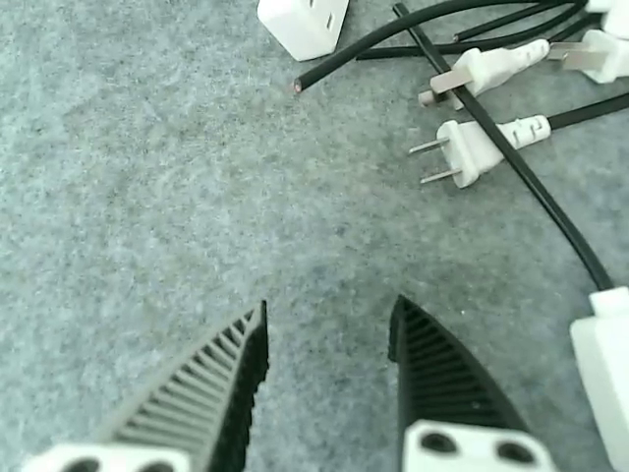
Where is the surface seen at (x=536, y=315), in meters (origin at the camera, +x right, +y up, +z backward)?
(0.083, -0.030, -0.162)

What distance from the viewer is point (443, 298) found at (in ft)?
0.54

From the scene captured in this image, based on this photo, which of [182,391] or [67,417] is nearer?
[182,391]

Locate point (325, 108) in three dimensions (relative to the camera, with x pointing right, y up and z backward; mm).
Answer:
(8, 48, -174)

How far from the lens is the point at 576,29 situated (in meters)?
0.18

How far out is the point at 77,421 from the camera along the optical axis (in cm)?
16.4

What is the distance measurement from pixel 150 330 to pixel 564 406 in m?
0.15

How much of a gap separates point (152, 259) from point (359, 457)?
0.344ft

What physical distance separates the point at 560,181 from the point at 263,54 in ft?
0.40

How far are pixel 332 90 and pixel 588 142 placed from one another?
0.10 metres

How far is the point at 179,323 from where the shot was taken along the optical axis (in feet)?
0.55

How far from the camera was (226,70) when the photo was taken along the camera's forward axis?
0.581 feet

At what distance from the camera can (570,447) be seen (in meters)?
0.16

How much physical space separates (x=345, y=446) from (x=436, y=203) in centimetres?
9.5

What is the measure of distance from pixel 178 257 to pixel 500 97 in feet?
0.45

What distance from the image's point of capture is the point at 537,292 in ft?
0.54

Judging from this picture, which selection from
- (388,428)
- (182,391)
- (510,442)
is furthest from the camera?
(388,428)

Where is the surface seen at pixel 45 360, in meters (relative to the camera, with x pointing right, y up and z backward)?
(-0.097, -0.048, -0.168)

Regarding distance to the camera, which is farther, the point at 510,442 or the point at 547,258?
the point at 547,258

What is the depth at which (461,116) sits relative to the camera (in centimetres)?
17.0

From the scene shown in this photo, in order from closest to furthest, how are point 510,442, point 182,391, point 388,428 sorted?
point 510,442
point 182,391
point 388,428

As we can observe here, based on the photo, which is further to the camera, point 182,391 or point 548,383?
point 548,383

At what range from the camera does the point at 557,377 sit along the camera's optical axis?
0.16 metres
